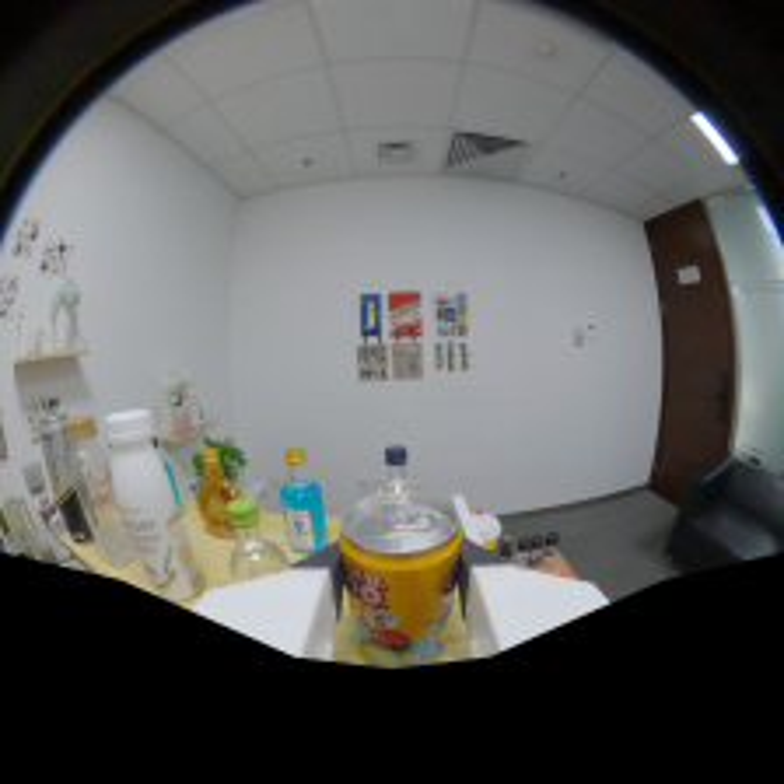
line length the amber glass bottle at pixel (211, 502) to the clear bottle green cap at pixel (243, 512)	15.5 centimetres
